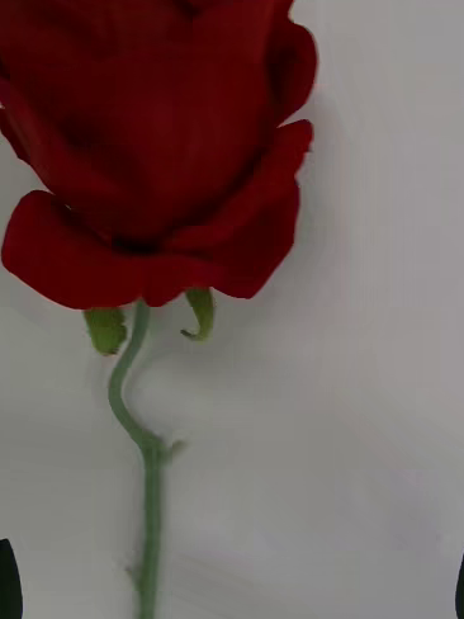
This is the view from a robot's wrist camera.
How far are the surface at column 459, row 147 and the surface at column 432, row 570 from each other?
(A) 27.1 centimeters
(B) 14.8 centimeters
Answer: B
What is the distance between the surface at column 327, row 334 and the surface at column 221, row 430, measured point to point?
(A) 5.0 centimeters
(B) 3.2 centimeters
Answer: A
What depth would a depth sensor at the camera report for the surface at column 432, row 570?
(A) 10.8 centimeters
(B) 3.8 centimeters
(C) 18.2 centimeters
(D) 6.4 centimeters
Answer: C
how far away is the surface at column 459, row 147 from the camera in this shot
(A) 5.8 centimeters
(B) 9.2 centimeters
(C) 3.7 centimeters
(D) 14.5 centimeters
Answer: D
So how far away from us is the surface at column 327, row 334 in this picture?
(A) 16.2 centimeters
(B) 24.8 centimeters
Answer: A
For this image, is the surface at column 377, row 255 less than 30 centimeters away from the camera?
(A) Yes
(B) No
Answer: A
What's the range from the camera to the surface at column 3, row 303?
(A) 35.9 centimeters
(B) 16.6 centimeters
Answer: B
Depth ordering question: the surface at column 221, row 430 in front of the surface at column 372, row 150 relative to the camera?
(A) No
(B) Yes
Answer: A
